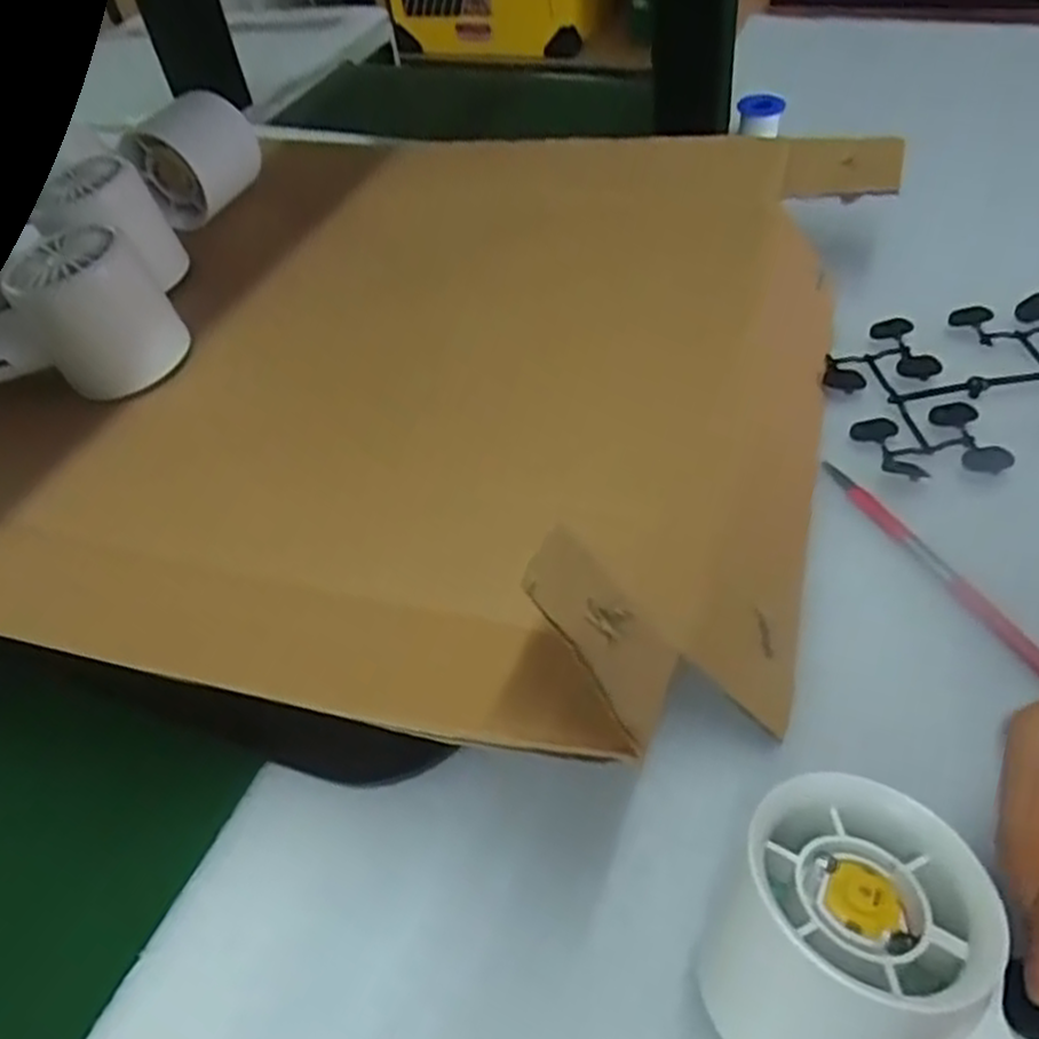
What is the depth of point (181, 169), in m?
0.43
